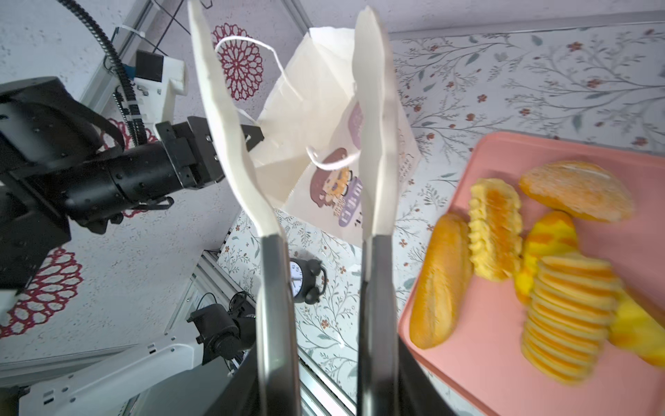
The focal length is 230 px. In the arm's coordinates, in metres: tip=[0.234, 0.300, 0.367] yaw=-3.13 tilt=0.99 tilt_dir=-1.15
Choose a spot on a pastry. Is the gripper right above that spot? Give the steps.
Pastry: at (573, 187)
Going straight down, the gripper lands at: (327, 335)
Gap right in the image ≈ 0.188 m
Gap up in the image ≈ 0.142 m
Image right, in the arm's axes = (cos(yaw), sin(yaw)) = (cos(-3.13), sin(-3.13)) = (-1.000, -0.012)
Image up, in the arm's axes = (-sin(yaw), cos(yaw)) = (0.012, -1.000)
Move = gap right × image right + gap up × image up = 0.188 × (-1.000, -0.012) + 0.142 × (0.012, -1.000) = (-0.186, -0.144) m
Goal = tip + move = (0.234, 0.300) + (-0.186, -0.144) = (0.048, 0.156) m
Distance to move = √((-0.186)² + (-0.144)²) = 0.235 m
Lined up (within 0.02 m)? 0.235 ≥ 0.02, so no
